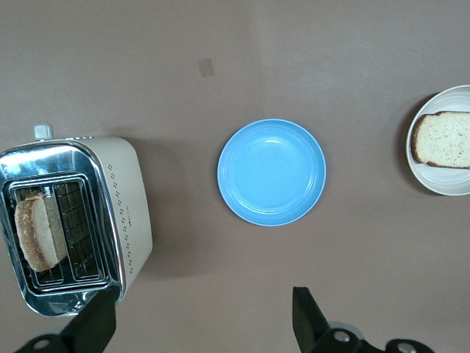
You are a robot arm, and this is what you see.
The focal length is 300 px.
Answer true or false: in the wrist camera view, the gripper is to the right of the toaster.

true

Suppose a sheet of paper hides the photo's left half. Would most of the toaster be hidden?

yes

